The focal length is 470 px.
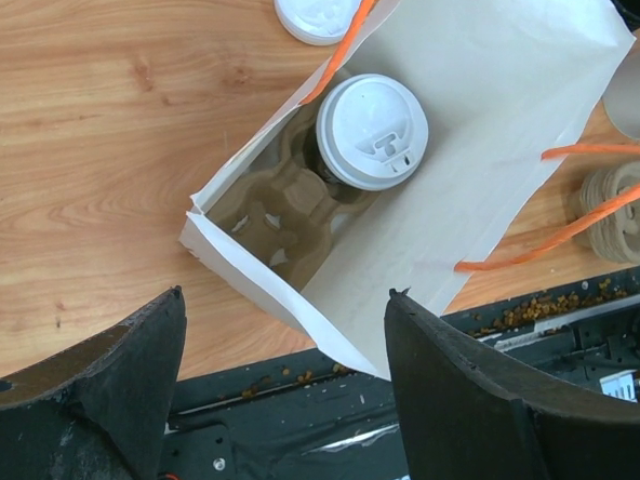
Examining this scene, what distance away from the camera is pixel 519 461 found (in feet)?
0.217

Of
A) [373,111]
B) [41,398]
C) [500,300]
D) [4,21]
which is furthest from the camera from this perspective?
[500,300]

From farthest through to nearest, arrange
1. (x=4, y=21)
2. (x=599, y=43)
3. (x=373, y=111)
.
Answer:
(x=4, y=21), (x=373, y=111), (x=599, y=43)

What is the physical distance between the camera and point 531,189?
9.07 inches

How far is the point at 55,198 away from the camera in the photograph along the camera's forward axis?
0.395 m

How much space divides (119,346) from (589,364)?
1.964 feet

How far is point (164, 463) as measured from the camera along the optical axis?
403mm

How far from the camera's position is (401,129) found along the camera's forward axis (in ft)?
1.206

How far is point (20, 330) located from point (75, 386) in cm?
38.2

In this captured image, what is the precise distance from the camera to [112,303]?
15.96 inches

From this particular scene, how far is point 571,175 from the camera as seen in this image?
574 millimetres

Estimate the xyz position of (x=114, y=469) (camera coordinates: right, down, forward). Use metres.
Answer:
(-0.038, 0.043, 0.083)

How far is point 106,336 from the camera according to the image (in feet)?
0.321

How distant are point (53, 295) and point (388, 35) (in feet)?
1.141

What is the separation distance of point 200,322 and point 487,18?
330 mm

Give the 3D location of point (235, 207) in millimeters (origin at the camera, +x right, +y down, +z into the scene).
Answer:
(-78, -30, 421)

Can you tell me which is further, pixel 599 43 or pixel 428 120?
pixel 428 120

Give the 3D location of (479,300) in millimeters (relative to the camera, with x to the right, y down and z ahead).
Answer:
(174, 66, 523)

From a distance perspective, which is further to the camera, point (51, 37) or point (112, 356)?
point (51, 37)

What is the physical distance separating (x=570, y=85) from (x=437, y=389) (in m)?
0.221

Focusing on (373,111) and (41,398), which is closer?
(41,398)

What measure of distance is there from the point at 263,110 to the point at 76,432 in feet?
1.382

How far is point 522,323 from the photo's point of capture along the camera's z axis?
1.809 feet
